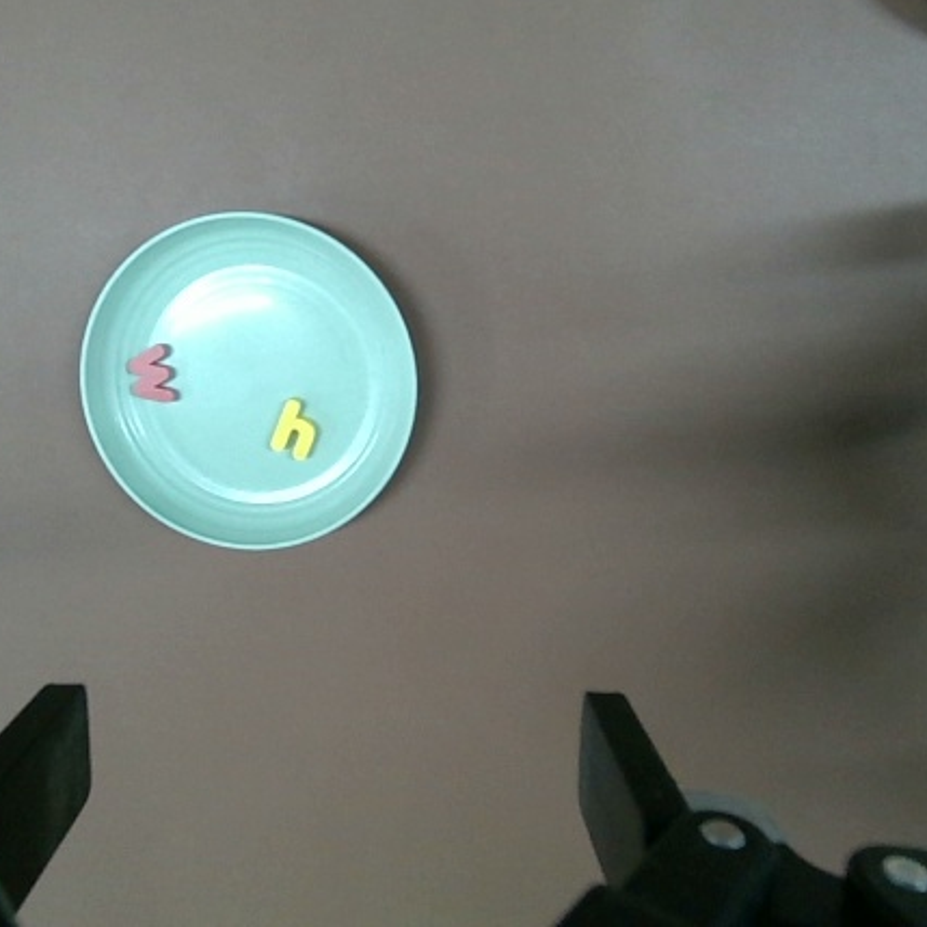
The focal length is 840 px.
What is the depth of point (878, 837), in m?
0.549
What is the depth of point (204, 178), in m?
0.495
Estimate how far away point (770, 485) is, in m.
0.508
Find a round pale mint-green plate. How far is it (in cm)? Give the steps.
Location: (269, 316)
Edge pixels: (81, 380), (415, 380)
Size in the image = 415 - 81 = 334 px
Physical size ~ 20.0 cm
Distance = focal length * physical size / size in the image = 840 * 20.0 / 334 = 50.3 cm
